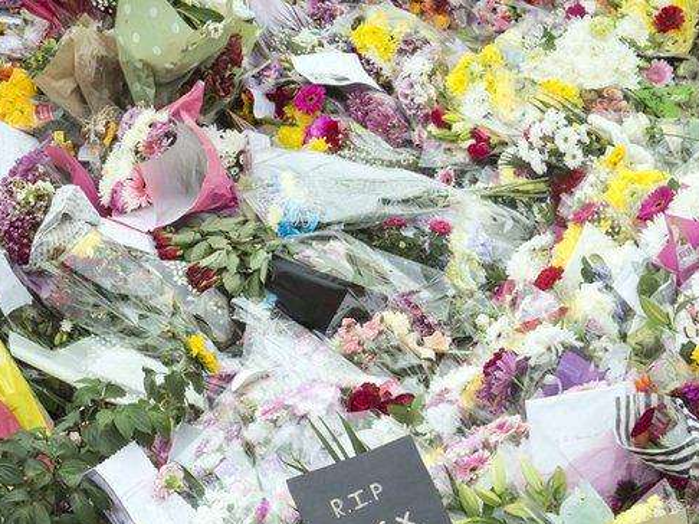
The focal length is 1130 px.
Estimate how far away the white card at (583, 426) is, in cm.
220.3
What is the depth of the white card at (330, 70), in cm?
384.4
